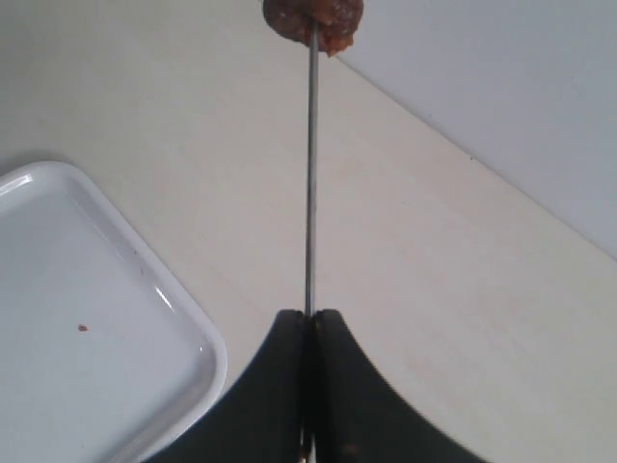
**What's the depth of the spot at (614, 96) in this frame?**
10.5 inches

**Find the depth of the spot at (398, 380).**
10.9 inches

**What's the distance between the spot at (464, 17) and the spot at (614, 96)?**
4.0 inches

**So how far is the spot at (254, 211) from the spot at (218, 352)?**
3.9 inches

**Which object, the spot at (254, 211) or the spot at (415, 127), has more distance to the camera?**
The spot at (415, 127)

**Please compare the spot at (464, 17) and the spot at (402, 134) and say which is nearer to the camera.**
The spot at (464, 17)

**Is the camera more than 20 inches away from the spot at (218, 352)? Write 1 for yes and 0 for no.**
0

